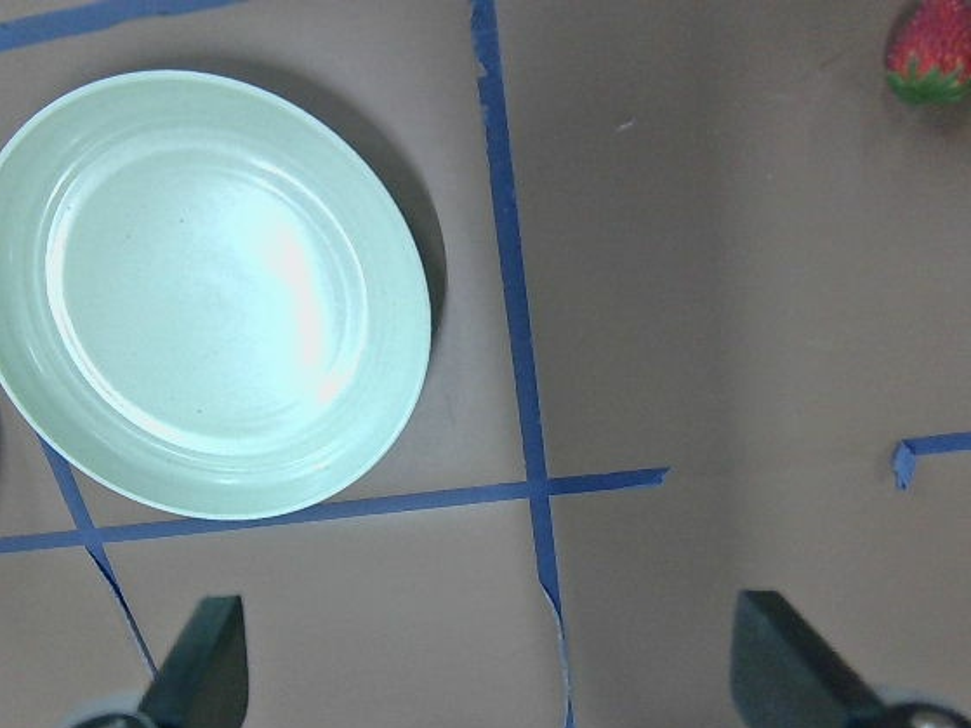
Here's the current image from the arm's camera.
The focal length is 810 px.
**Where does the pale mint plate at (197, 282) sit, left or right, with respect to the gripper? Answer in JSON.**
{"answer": "left"}

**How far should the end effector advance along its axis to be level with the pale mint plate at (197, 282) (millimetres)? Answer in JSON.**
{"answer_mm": 209}

